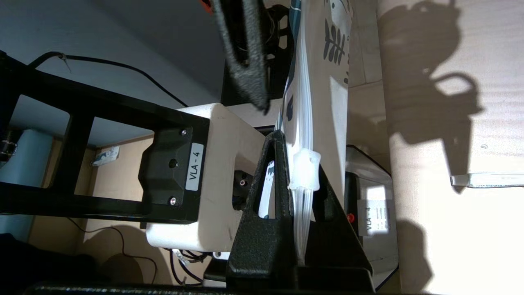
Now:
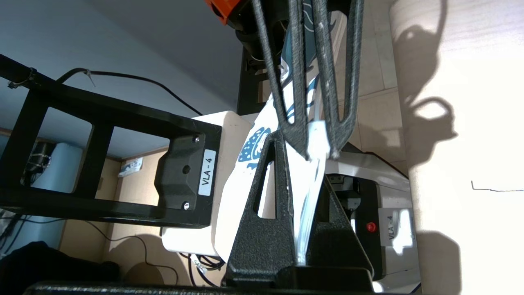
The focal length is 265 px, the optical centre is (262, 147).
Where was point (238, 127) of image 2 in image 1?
[225, 120]
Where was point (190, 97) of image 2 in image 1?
[171, 85]
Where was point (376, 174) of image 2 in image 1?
[356, 167]
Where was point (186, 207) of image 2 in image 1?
[172, 202]
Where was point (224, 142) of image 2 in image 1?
[212, 136]
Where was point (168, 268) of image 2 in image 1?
[146, 259]
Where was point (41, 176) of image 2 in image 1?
[6, 165]
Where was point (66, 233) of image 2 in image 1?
[36, 225]
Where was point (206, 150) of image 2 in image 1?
[193, 144]
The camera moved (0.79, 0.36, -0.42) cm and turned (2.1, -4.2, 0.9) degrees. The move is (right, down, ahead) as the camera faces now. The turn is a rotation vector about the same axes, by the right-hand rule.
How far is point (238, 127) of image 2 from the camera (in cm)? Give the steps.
Match in image 1: (225, 120)
Lens distortion: small
Without the rotation = (225, 120) rotated by (-2.1, 4.2, -0.9) degrees = (244, 130)
Shift in x = 244 - 238 = 6 px, too small to triangulate
Depth by eye ≈ 26.9 cm
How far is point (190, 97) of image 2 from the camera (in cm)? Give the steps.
Match in image 1: (171, 85)
Lens distortion: small
Without the rotation = (171, 85) rotated by (-2.1, 4.2, -0.9) degrees = (192, 98)
Shift in x = 192 - 190 = 2 px, too small to triangulate
Depth by eye ≈ 110.9 cm
